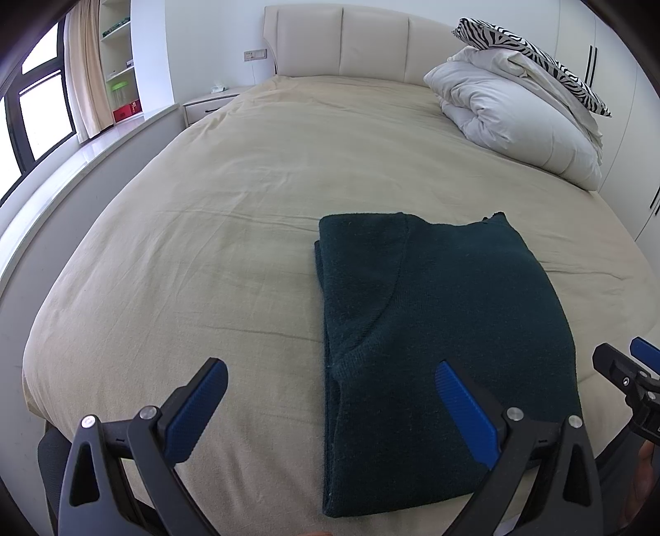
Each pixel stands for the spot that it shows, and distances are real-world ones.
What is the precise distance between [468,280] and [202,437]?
0.239 meters

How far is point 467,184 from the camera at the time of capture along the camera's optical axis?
0.369 meters

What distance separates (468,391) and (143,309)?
10.02 inches

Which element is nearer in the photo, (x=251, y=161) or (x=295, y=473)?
(x=295, y=473)

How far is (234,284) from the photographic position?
213 millimetres

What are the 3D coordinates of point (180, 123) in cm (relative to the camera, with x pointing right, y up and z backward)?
(-105.7, 112.9, -126.2)

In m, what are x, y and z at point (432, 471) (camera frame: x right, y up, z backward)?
(0.062, -0.114, -0.112)

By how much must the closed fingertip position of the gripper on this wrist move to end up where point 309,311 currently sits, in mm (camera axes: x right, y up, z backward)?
(-17, 12, -71)

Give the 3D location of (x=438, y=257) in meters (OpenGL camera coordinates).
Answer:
(0.096, 0.023, -0.211)

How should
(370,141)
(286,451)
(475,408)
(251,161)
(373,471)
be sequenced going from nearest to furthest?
(475,408)
(373,471)
(286,451)
(251,161)
(370,141)

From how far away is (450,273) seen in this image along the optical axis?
198mm

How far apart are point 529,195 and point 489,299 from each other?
0.413m

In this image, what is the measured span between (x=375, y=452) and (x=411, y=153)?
0.483 m

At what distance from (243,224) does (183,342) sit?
145 mm

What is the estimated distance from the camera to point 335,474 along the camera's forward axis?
0.111m

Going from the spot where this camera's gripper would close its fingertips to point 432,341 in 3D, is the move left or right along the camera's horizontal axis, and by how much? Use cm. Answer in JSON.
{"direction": "right", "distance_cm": 7.0}

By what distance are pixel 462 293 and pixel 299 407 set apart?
15.2cm

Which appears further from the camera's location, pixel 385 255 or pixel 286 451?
pixel 385 255

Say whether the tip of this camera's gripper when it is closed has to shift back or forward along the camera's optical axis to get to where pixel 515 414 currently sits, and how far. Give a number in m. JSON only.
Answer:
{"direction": "back", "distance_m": 0.070}

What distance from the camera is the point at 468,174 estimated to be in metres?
0.395

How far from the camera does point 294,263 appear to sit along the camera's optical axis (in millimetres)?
231

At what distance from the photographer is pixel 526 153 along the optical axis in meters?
0.484

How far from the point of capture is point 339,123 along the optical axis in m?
0.509

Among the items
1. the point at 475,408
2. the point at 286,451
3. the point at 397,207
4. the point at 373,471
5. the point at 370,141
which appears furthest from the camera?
the point at 370,141

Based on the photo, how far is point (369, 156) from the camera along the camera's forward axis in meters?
0.394

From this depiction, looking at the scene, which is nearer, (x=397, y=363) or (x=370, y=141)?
(x=397, y=363)

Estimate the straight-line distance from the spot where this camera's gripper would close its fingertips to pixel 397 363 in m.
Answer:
0.050
